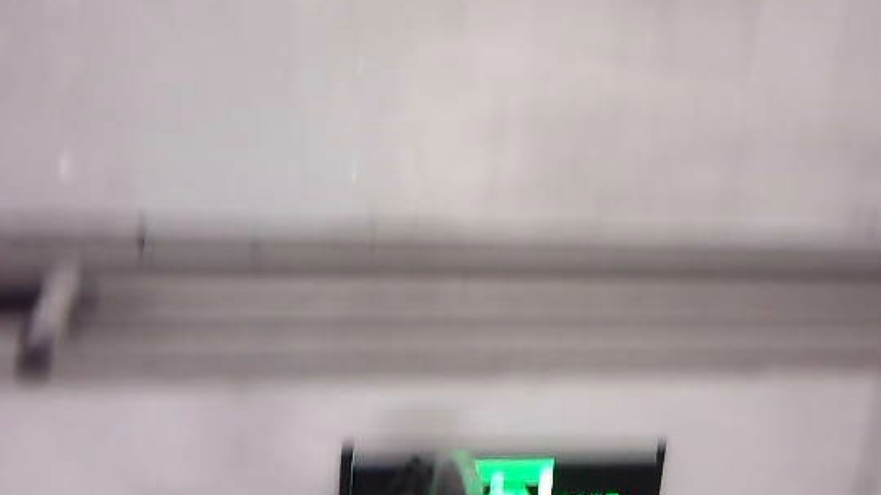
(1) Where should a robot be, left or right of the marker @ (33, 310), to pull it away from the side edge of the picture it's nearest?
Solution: Right.
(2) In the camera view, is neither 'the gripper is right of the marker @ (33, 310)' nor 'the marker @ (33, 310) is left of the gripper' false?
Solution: Yes.
